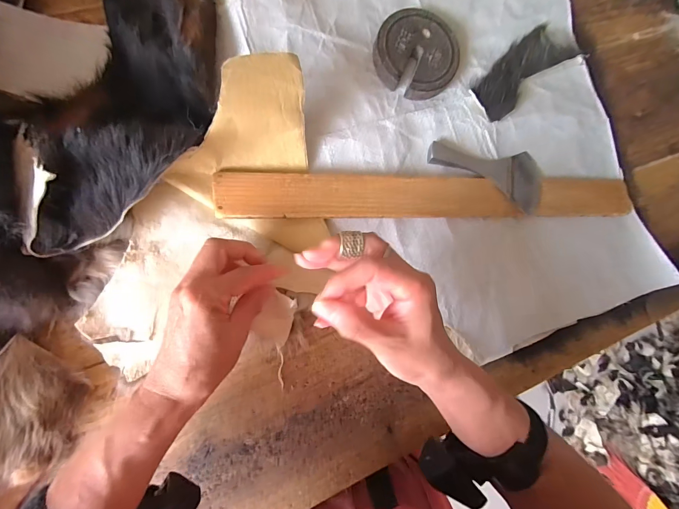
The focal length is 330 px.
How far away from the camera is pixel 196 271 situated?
26.6 centimetres

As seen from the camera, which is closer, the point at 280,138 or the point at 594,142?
the point at 280,138

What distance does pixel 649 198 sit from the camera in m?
0.437

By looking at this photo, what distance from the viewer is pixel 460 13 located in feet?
1.313

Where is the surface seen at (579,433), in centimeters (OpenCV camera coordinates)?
(94.5, 70.6, 129.9)

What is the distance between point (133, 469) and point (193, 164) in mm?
244

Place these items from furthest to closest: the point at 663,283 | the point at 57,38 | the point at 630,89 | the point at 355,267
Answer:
the point at 630,89 > the point at 663,283 > the point at 57,38 > the point at 355,267

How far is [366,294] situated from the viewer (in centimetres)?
28.1

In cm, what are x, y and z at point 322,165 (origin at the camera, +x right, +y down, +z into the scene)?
(-1.8, -9.6, 35.5)

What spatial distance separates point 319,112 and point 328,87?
0.103 feet

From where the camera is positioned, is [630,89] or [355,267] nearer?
[355,267]

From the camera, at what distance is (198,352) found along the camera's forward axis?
24.0 cm

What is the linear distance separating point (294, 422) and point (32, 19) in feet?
1.425

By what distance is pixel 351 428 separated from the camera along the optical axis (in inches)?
13.81

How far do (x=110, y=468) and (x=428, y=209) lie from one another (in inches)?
13.38

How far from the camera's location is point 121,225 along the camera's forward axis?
30.5 centimetres

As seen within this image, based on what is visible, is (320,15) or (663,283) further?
(663,283)

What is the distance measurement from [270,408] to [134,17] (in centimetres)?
39.3

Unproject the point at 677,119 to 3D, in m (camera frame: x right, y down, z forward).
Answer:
(0.467, -0.187, 0.456)

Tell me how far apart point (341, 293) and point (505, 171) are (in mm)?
276

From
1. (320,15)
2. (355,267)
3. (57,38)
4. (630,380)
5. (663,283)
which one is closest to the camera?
(355,267)

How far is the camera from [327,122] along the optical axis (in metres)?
0.357

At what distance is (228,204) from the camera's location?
1.039ft
